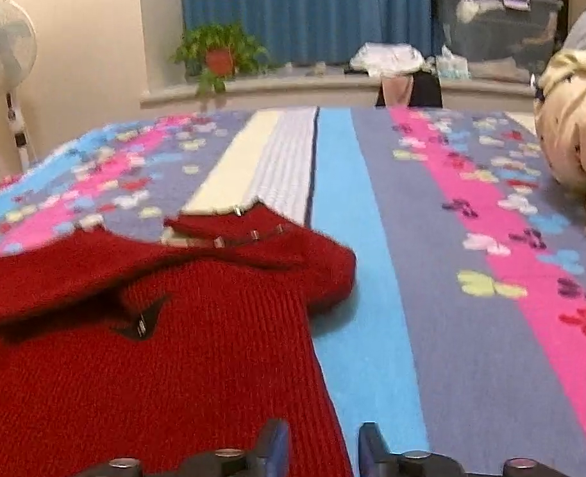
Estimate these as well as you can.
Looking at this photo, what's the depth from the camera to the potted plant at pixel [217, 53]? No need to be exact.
207 centimetres.

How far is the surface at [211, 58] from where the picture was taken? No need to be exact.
208 centimetres.

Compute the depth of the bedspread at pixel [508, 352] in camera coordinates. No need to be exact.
38 centimetres.

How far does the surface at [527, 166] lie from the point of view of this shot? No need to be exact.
92 centimetres.

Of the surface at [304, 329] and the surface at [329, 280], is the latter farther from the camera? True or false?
True.

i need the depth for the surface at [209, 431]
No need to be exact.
30 centimetres.

